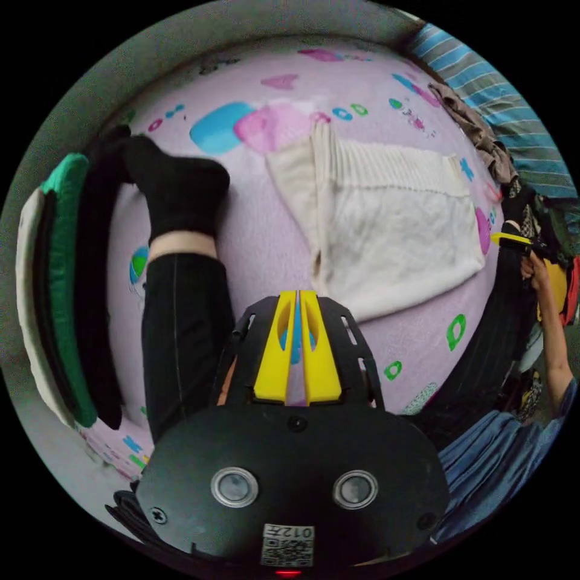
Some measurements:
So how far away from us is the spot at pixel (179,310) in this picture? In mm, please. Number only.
129
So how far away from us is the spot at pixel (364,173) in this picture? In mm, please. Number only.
214
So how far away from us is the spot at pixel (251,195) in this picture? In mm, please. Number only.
219
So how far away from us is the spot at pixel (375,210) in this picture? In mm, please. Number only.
224
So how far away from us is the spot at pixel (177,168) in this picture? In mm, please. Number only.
137
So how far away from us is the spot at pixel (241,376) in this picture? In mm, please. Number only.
66
